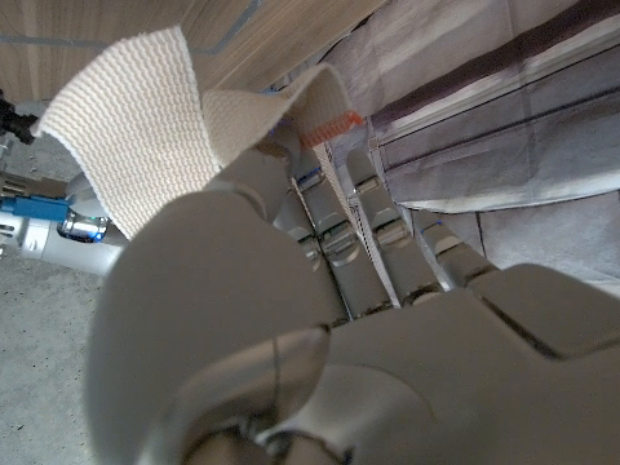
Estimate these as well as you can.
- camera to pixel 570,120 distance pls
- Roughly 15.4 inches.
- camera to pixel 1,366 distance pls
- Roughly 21.5 inches.
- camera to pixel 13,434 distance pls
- Roughly 21.7 inches.
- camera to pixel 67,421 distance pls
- Roughly 23.5 inches.
